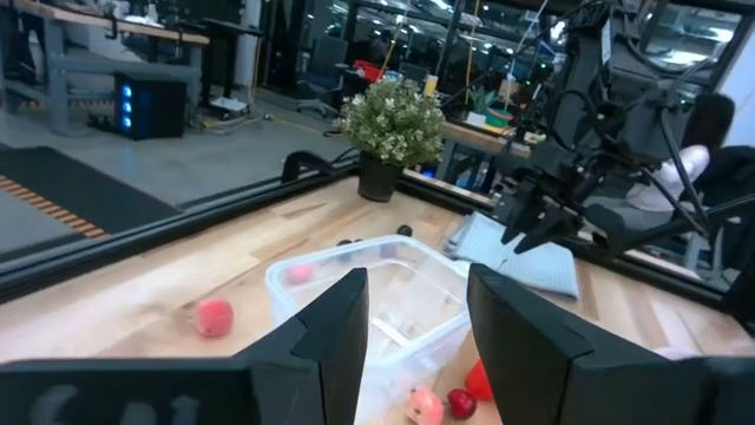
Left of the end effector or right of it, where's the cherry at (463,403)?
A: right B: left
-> A
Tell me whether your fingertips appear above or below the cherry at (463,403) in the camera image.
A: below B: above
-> B
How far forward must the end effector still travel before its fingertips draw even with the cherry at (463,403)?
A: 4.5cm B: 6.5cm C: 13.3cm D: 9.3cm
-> C
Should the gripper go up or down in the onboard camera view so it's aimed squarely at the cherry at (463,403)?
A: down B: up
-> A
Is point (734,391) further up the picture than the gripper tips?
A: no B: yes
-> A
